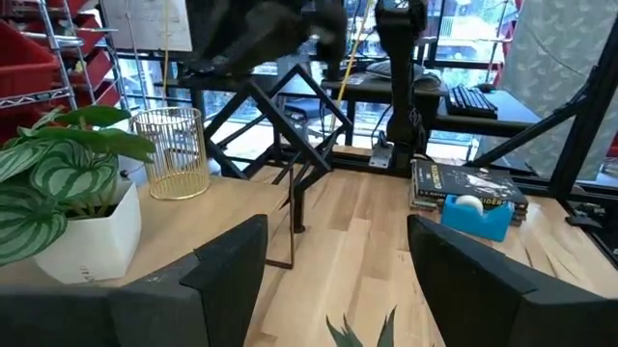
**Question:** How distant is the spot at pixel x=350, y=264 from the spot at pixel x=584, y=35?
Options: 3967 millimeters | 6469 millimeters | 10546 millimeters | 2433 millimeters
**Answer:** 2433 millimeters

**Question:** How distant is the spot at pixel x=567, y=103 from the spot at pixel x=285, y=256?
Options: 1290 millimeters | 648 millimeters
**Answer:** 648 millimeters

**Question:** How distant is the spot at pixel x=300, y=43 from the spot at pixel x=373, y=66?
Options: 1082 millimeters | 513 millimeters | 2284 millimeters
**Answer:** 1082 millimeters

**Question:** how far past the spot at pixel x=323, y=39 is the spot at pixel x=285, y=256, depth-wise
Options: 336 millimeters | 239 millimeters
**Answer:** 239 millimeters

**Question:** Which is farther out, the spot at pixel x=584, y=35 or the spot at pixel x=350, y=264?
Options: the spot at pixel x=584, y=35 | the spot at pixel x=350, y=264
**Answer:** the spot at pixel x=584, y=35

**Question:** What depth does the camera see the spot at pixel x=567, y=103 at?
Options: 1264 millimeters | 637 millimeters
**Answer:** 637 millimeters

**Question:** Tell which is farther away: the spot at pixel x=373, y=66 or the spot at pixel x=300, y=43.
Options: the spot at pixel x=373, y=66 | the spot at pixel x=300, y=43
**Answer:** the spot at pixel x=373, y=66

